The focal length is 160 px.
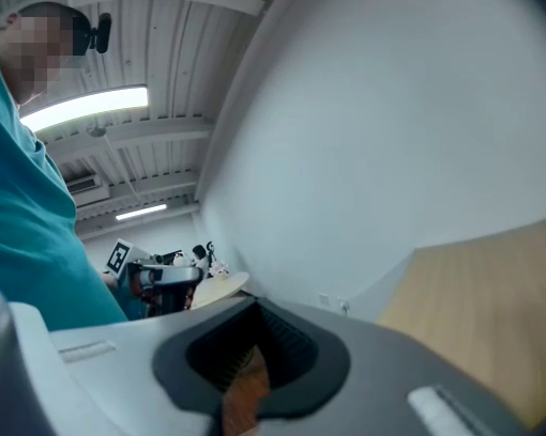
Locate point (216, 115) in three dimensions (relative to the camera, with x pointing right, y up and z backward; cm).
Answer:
(-69.8, 133.4, -182.7)

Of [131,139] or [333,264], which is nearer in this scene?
[333,264]

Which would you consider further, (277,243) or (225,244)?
(225,244)

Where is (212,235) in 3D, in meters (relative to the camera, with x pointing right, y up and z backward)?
(-1.433, -0.419, -3.659)

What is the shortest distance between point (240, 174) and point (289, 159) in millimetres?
840

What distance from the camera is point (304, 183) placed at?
1.153 metres

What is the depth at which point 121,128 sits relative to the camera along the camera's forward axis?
4.455 feet

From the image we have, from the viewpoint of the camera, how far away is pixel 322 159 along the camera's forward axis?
982 millimetres

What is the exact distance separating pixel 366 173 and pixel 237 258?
236.0 cm

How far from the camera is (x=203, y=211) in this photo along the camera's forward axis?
3.776m

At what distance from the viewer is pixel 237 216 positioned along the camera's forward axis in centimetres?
225.4

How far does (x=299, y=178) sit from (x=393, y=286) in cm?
92.2

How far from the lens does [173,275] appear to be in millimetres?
204

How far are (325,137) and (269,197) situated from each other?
0.773m

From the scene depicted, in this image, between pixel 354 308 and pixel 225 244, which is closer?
pixel 354 308

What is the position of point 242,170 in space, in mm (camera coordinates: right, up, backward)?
(-344, 551, -1803)

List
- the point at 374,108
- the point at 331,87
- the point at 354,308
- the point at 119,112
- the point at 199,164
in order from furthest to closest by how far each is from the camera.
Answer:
the point at 199,164 → the point at 119,112 → the point at 354,308 → the point at 331,87 → the point at 374,108

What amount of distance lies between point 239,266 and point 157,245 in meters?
2.656

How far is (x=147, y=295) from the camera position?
0.212m

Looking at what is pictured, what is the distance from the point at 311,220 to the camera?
3.910 ft

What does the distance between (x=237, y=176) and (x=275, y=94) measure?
1.067 m

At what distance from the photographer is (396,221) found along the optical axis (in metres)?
0.719

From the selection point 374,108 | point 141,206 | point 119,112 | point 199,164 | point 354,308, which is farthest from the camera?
point 141,206
